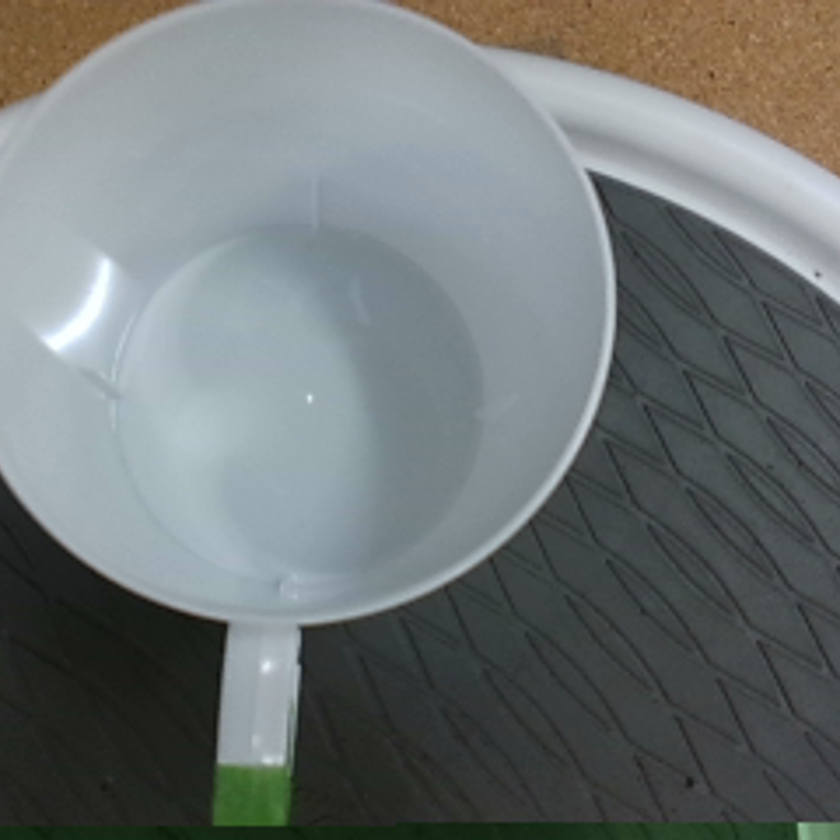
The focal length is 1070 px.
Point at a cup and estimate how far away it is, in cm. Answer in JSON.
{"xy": [285, 302], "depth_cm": 19.0}
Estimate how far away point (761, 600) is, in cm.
19.1
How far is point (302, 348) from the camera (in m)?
0.189
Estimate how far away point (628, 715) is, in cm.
18.6
